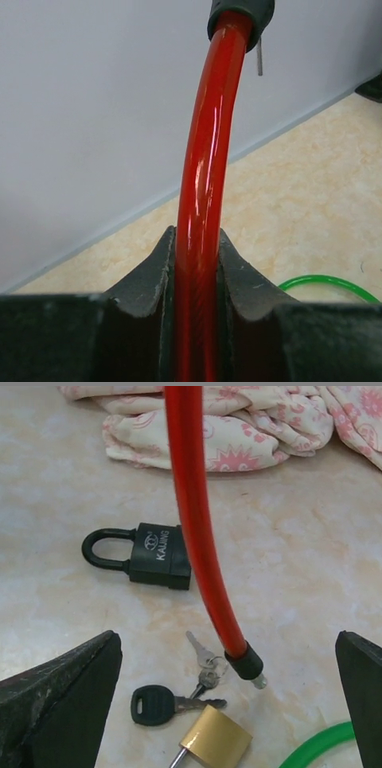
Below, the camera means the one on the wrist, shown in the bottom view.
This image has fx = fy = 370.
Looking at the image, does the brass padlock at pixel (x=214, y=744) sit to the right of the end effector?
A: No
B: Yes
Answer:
A: No
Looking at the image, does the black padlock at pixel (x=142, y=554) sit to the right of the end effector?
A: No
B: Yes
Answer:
A: No
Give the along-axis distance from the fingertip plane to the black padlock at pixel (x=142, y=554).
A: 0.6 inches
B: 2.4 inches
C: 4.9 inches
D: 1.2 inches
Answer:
C: 4.9 inches
